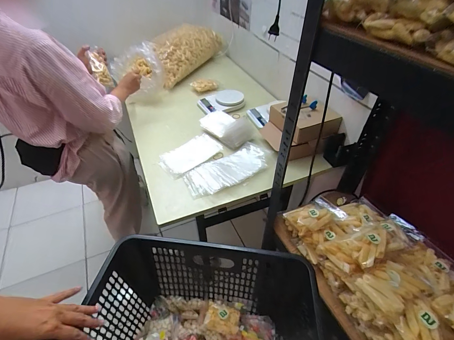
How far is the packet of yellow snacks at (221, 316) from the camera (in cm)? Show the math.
Edge pixels: (205, 314), (239, 324)
Real size ~ 8.6 cm
Size in pixels = sqrt((239 - 205)**2 + (324 - 314)**2) = 35 px
Focal length ~ 250 px
Depth = focal length * real size / size in pixels = 250 * 8.6 / 35 = 61.4 cm
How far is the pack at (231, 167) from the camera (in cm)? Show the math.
Edge pixels: (188, 190), (268, 152)
Real size ~ 26.2 cm
Size in pixels = sqrt((268 - 188)**2 + (190 - 152)**2) = 89 px
Depth = focal length * real size / size in pixels = 250 * 26.2 / 89 = 73.6 cm
